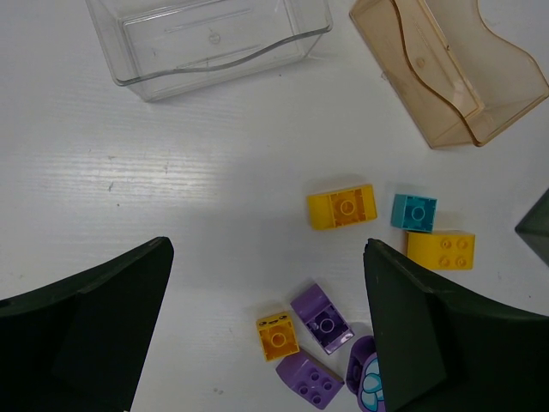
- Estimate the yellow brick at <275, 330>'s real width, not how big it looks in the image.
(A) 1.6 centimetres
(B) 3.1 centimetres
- B
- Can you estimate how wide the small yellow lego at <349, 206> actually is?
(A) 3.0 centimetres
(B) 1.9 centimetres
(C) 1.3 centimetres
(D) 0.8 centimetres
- A
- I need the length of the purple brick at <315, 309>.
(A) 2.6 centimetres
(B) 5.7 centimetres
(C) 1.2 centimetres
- B
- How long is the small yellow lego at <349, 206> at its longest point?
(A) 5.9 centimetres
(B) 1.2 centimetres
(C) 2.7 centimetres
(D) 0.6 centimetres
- A
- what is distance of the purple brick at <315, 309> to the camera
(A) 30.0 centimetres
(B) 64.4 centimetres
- A
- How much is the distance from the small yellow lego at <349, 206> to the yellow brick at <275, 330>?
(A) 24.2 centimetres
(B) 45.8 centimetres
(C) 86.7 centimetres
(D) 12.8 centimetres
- D
